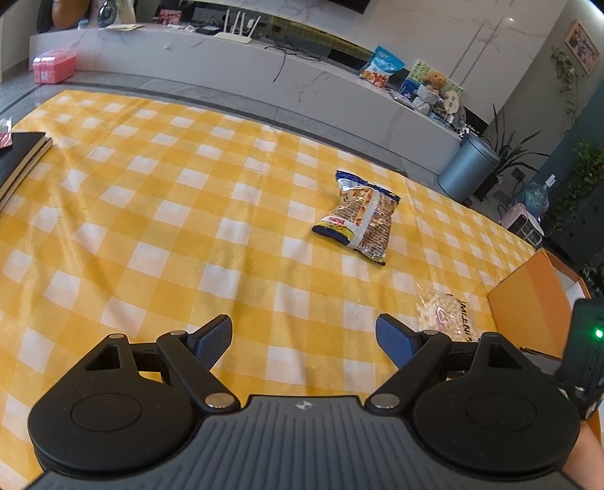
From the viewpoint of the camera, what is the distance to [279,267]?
24.8cm

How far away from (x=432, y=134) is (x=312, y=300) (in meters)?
1.616

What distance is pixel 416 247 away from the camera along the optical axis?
13.55 inches

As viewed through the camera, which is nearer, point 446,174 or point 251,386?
point 251,386

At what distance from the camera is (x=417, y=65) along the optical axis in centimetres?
133.8

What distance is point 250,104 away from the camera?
4.350ft

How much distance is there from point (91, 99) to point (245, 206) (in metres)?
0.345

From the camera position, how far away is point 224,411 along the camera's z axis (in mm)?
56

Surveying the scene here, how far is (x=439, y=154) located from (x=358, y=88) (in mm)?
663

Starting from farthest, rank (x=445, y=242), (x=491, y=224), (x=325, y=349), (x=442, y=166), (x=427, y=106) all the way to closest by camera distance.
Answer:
1. (x=442, y=166)
2. (x=427, y=106)
3. (x=491, y=224)
4. (x=445, y=242)
5. (x=325, y=349)

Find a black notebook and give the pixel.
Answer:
(23, 158)

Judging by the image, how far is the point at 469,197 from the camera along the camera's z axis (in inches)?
61.18

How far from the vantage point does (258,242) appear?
0.257m

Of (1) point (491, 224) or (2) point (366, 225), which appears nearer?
(2) point (366, 225)

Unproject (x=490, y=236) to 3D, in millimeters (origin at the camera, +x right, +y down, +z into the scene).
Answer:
(376, -30, 477)

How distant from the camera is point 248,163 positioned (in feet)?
1.066

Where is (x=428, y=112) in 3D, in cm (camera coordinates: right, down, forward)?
(76.0, -85.1, 145.2)

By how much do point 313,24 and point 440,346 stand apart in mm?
1749
